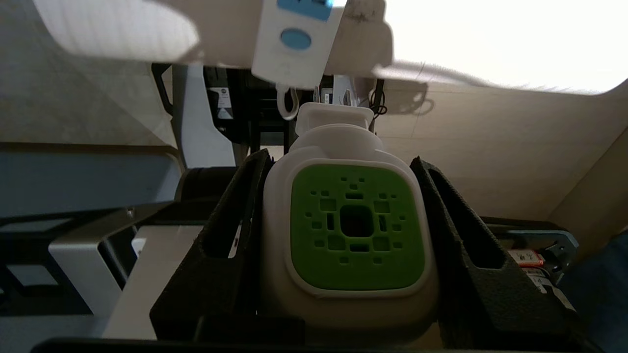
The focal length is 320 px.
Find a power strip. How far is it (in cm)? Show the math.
Position in the image: (294, 43)
Opposite edges: (258, 32), (331, 46)
Size in pixels = √((331 − 258)² + (46 − 32)²) = 74 px
True size ≈ 5.9 cm
Distance = focal length × true size / size in pixels = 320 × 5.9 / 74 = 25.5 cm
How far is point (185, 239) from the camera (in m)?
0.344
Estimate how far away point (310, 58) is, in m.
0.260
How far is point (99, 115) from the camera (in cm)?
116.2
